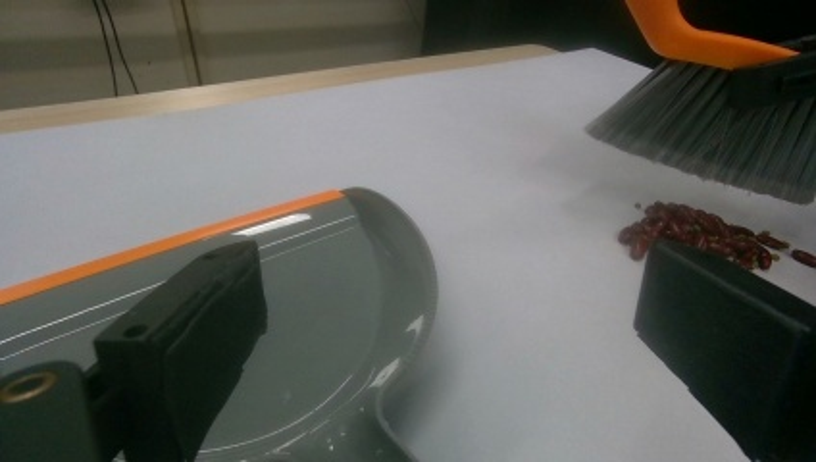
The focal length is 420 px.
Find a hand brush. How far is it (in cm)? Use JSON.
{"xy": [714, 118], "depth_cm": 24.5}
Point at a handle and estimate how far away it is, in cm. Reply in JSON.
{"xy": [678, 43], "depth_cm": 23.0}
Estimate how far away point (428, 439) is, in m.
0.155
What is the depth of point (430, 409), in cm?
16.4
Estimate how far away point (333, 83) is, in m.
0.463
